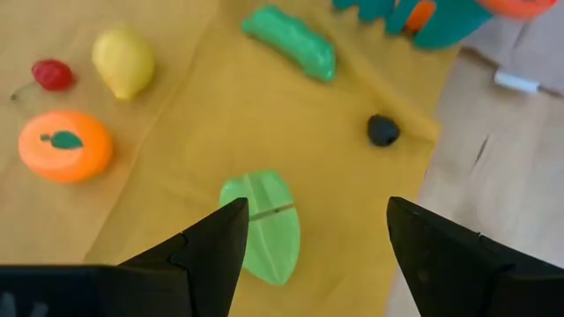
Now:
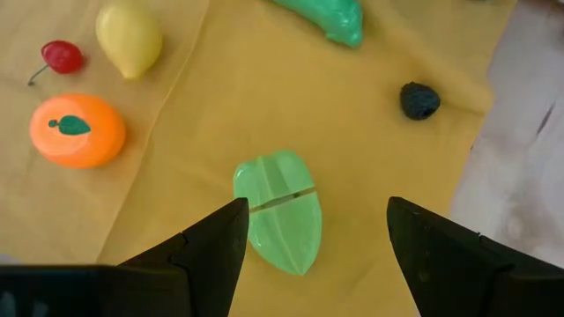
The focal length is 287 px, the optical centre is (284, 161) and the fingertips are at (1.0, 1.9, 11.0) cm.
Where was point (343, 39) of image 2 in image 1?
[318, 75]
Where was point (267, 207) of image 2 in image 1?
[252, 220]
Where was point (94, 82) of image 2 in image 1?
[82, 101]
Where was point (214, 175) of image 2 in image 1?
[199, 192]
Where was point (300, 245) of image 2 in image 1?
[281, 257]
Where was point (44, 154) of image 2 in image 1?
[32, 168]
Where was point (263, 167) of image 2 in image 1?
[250, 183]
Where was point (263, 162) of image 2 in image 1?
[249, 178]
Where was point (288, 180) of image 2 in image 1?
[271, 195]
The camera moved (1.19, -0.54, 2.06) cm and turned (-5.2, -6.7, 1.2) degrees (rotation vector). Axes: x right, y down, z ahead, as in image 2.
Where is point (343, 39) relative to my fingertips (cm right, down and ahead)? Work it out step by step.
In image 1: (318, 75)
Lens distortion: small
With the camera's turn undone = (318, 75) rotated by (5.2, 6.7, -1.2) degrees = (352, 42)
Parallax in x = 352 - 343 = 9 px, too small to triangulate
Estimated depth: about 20.9 cm
Right of the camera = (x - centre x) * depth / focal length = (343 - 284) * 20.9 / 287 = 4.3 cm
Down from the camera = (y - centre y) * depth / focal length = (39 - 161) * 20.9 / 287 = -8.9 cm
From the fingertips = (right, down, depth) - fingertips = (4.3, -8.9, 20.9) - (1.0, 1.9, 11.0) = (3.3, -10.8, 9.9) cm
Between the fingers? no
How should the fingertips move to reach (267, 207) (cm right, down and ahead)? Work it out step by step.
In image 1: (252, 220)
Lens distortion: small
With the camera's turn undone = (252, 220) rotated by (5.2, 6.7, -1.2) degrees = (287, 193)
Parallax in x = 287 - 267 = 20 px
Pixels from centre = 287 - 284 = 3 px
Depth = (focal length * move right - pixels from centre * move ahead) / parallax = (287 * 1.19 - 3 * 2.06) / 20 = (341.53 - 6.18) / 20 = 335.35 / 20 = 16.8 cm
Right of the camera = (x - centre x) * depth / focal length = (267 - 284) * 16.8 / 287 = -1.0 cm
Down from the camera = (y - centre y) * depth / focal length = (207 - 161) * 16.8 / 287 = 2.7 cm
From the fingertips = (right, down, depth) - fingertips = (-1.0, 2.7, 16.8) - (1.0, 1.9, 11.0) = (-2.0, 0.8, 5.8) cm
Between the fingers? no
